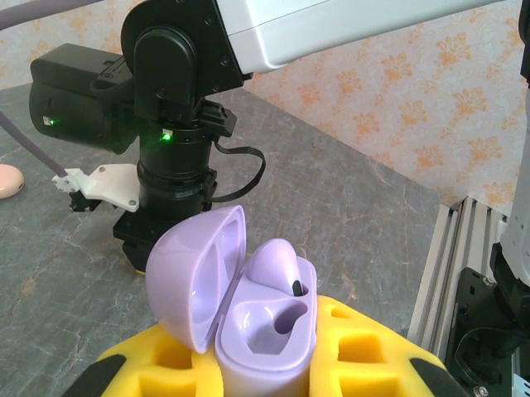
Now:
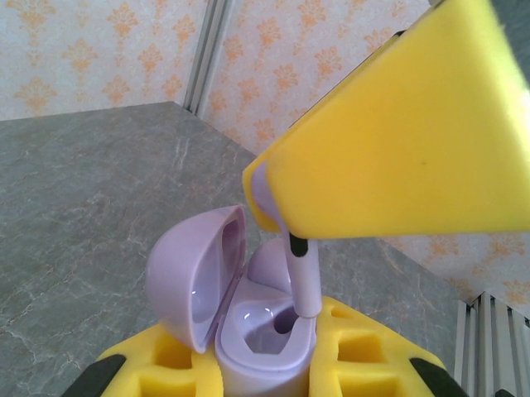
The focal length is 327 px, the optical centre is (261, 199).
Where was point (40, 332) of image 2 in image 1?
[91, 242]
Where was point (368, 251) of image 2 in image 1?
[357, 169]
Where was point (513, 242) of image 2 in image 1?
[491, 148]
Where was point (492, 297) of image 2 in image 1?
[474, 200]
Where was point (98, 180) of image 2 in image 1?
hidden
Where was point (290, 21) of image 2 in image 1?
out of view
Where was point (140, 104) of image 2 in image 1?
hidden
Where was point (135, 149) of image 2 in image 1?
hidden
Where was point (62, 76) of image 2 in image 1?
[64, 37]
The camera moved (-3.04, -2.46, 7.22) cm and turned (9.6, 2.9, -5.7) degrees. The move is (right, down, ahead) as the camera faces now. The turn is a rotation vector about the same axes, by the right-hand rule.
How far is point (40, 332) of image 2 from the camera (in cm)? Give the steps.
Same point in image 1: (91, 242)
Lens distortion: small
Corrected for the turn = (91, 242) rotated by (-9.6, -2.9, 5.7) degrees = (57, 282)
Shift in y = 282 - 332 = -50 px
Pixels from centre = 282 - 199 = 83 px
Depth = (focal length * move down - pixels from centre * move ahead) / shift = (327 * (-2.46) - 83 * 7.22) / (-50) = (-804.42 - 599.26) / (-50) = -1403.68 / (-50) = 28.1 cm
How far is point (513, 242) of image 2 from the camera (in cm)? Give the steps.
Same point in image 1: (491, 148)
Lens distortion: small
Corrected for the turn = (491, 148) rotated by (-9.6, -2.9, 5.7) degrees = (467, 225)
Shift in x = 467 - 513 = -46 px
Pixels from centre = 467 - 261 = 206 px
Depth = (focal length * move right - pixels from centre * move ahead) / shift = (327 * (-3.04) - 206 * 7.22) / (-46) = (-994.08 - 1487.32) / (-46) = -2481.4 / (-46) = 53.9 cm
